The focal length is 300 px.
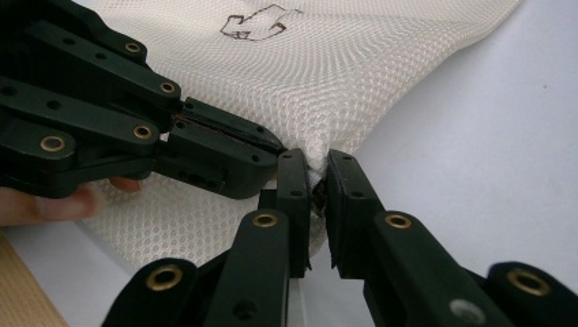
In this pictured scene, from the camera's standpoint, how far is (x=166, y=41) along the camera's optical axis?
213 mm

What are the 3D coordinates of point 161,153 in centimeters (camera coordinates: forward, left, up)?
(9.1, 3.9, 0.3)

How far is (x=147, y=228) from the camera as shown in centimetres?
13.7

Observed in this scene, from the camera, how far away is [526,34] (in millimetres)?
223

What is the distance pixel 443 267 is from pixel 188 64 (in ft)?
0.57

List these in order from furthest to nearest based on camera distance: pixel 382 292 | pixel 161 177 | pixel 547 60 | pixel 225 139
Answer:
1. pixel 547 60
2. pixel 161 177
3. pixel 225 139
4. pixel 382 292

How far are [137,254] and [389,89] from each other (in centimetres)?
13.8

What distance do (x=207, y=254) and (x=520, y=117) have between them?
0.20 meters

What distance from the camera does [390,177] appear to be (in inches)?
6.33

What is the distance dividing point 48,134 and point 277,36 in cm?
16.5

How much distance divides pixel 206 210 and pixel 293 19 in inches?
6.61

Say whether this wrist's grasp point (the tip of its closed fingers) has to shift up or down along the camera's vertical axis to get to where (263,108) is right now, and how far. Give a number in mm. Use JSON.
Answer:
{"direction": "up", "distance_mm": 29}

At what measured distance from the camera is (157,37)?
22.1cm

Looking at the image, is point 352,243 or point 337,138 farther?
point 337,138

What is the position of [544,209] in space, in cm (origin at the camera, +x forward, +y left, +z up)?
(14.8, -12.9, -2.3)

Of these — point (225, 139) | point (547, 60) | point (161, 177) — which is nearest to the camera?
point (225, 139)

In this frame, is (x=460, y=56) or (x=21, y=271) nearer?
(x=21, y=271)

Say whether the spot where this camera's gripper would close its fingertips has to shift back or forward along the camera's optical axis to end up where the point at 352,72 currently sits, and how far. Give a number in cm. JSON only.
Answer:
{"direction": "forward", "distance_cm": 3.1}

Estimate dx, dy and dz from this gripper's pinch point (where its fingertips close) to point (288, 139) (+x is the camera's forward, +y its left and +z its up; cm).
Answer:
(0.3, 0.9, 1.6)

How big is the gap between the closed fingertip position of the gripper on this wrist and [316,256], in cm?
3.9

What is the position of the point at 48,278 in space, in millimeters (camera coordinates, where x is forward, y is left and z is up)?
(146, 119, -58)

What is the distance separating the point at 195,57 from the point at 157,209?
0.10m

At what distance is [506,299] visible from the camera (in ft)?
0.17

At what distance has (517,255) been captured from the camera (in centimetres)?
13.6

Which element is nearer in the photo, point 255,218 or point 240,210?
point 255,218

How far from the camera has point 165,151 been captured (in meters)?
0.09

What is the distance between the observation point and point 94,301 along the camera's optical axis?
0.456 ft
